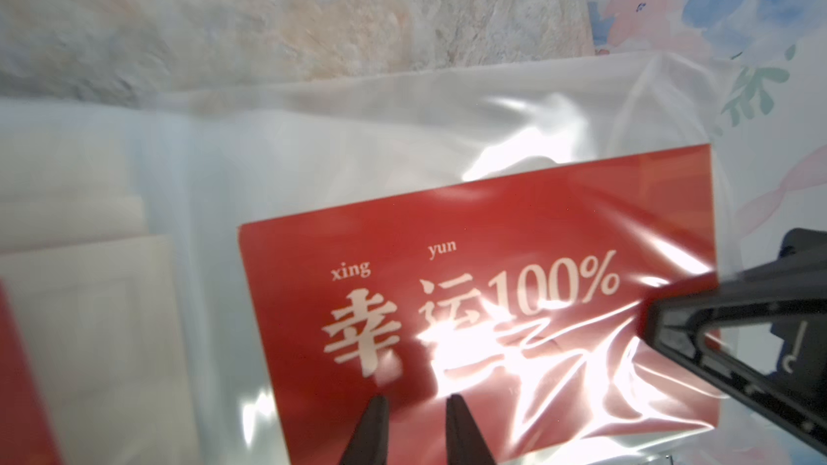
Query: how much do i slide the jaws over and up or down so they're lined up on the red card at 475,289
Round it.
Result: 0.02m to the right / 0.02m up
